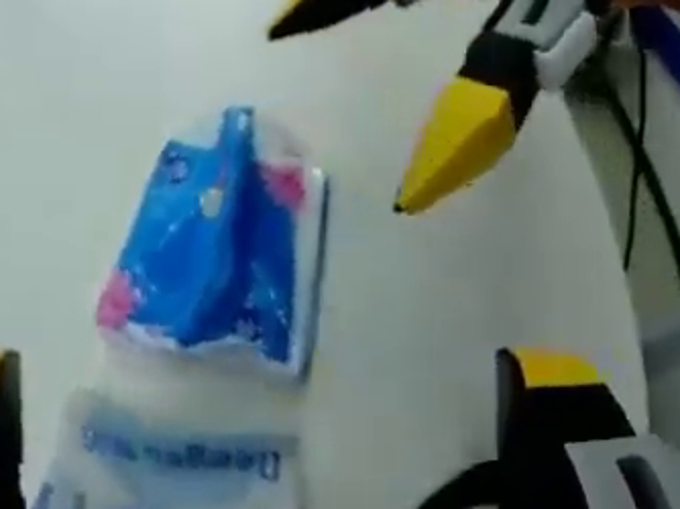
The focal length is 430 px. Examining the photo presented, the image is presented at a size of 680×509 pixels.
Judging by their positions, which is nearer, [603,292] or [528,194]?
[603,292]

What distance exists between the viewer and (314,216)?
9.66 inches

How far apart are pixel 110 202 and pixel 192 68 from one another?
0.449 ft

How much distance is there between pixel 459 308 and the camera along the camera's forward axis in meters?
0.236

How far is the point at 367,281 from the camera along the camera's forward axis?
0.236 metres

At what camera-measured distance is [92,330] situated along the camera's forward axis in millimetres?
194

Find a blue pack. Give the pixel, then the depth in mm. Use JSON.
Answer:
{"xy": [218, 249], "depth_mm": 193}

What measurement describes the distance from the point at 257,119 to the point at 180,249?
12.3 cm

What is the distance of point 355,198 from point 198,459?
0.560ft

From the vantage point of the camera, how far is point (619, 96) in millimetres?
1636

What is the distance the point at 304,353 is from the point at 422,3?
38.4cm

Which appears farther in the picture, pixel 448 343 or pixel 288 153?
pixel 288 153

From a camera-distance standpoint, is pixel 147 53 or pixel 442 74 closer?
pixel 147 53

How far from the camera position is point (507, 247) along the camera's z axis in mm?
260

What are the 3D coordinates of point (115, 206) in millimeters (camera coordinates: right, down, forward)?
(-133, -25, 231)

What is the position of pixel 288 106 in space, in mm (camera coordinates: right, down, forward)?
(-35, -104, 292)

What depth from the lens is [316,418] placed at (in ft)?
0.644

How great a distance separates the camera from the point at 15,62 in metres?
0.279
